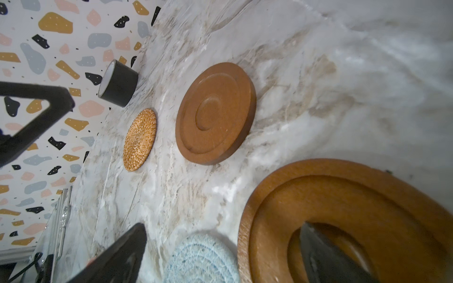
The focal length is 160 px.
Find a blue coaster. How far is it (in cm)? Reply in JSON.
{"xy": [202, 261], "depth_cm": 13.5}
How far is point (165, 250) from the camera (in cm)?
17.4
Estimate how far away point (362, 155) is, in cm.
9.3
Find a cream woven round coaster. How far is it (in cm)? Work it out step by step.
Pixel: (140, 136)
Edges: (126, 169), (152, 110)
Size in the image = √((152 − 126)² + (169 − 110)²) = 64 px
Real size ≈ 10.5 cm
Depth = focal length × real size / size in the image = 160 × 10.5 / 64 = 26.2 cm
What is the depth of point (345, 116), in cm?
10.3
